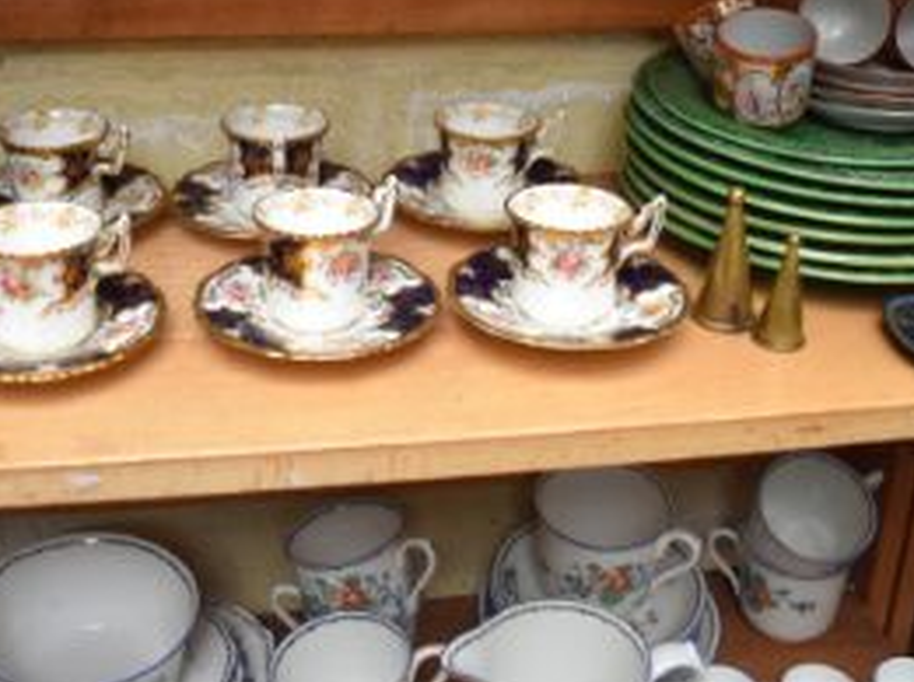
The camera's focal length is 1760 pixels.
camera range to the floral painted teacup near (x=611, y=536) - 101.8 centimetres.
the floral painted teacup near (x=611, y=536) breadth - 8.3 centimetres.
the white porcelain bowl near (x=82, y=613) camera range - 97.7 centimetres.
